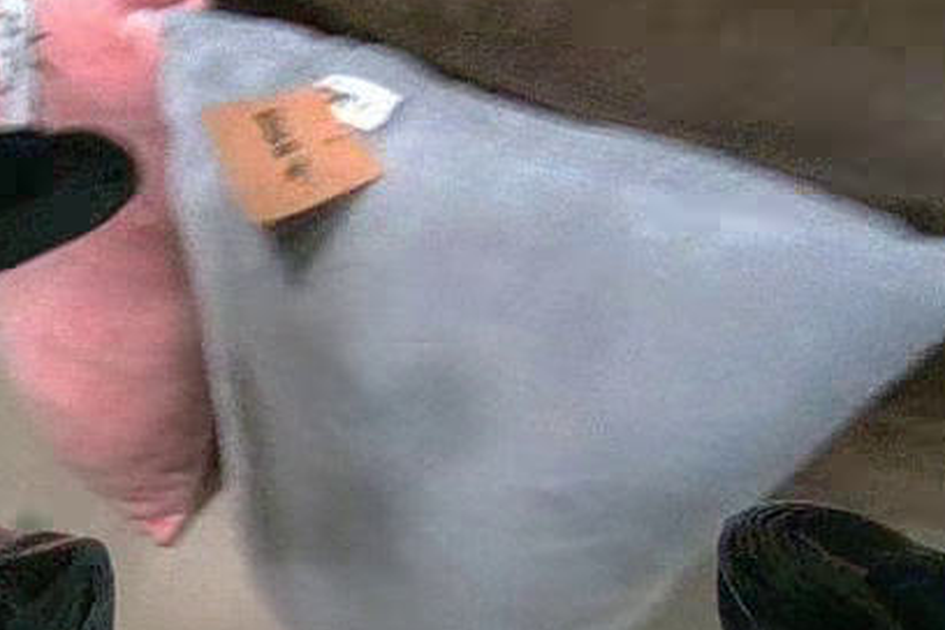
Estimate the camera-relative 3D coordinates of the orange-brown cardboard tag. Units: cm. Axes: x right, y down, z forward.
(-1.9, -9.3, 30.4)
